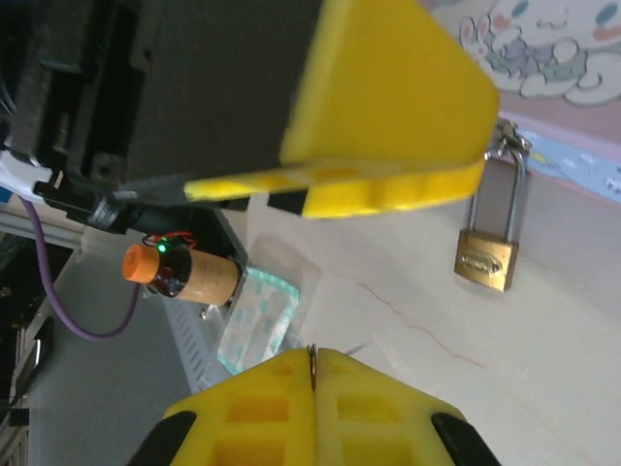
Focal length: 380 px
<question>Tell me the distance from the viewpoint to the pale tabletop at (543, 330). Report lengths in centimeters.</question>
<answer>18.5cm.</answer>
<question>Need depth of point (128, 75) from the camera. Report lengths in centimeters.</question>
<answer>8.5cm.</answer>
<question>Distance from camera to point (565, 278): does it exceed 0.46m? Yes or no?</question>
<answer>No.</answer>
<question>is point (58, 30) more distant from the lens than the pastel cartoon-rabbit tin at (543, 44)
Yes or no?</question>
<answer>No.</answer>
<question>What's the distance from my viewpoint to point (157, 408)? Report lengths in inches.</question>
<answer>15.2in.</answer>
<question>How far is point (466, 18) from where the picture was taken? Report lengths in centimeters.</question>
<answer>18.2cm.</answer>
